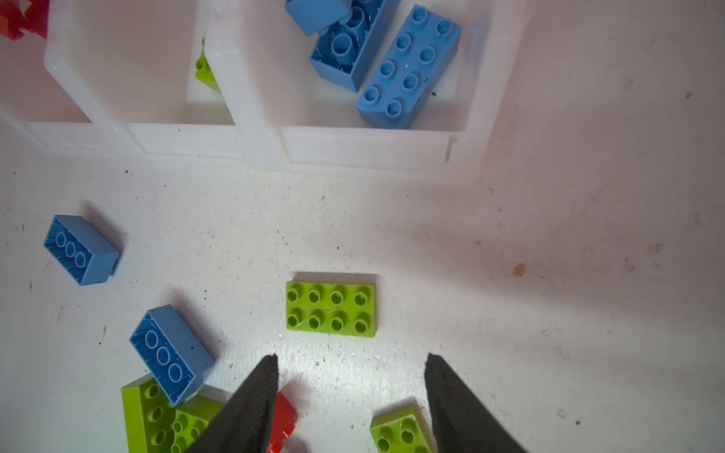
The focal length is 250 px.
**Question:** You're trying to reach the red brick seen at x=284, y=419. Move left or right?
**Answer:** left

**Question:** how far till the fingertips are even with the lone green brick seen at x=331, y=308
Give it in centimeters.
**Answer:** 7

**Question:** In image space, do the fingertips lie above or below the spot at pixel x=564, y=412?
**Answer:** Above

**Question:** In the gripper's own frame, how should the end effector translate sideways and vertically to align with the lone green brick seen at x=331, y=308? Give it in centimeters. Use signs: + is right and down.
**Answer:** [-1, 4]

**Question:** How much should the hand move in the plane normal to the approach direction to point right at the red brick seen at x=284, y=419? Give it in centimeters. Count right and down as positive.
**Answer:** [-4, 10]

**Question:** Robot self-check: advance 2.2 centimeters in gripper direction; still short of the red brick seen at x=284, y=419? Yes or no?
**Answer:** Yes

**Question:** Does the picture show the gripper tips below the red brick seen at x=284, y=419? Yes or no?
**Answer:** No

